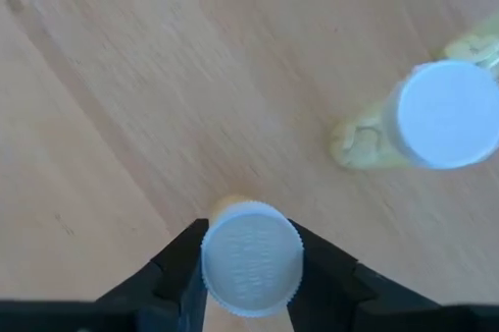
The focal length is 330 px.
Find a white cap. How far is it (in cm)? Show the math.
Pixel: (252, 244)
Opposite edges: (201, 259), (302, 259)
Apparent size = 302 - 201 = 101 px
Physical size ≈ 2.5 cm
Distance from the camera = focal length · physical size / apparent size = 330 · 2.5 / 101 = 8.2 cm
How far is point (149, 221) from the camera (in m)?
0.288
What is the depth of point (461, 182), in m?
0.134
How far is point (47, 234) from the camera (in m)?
0.293
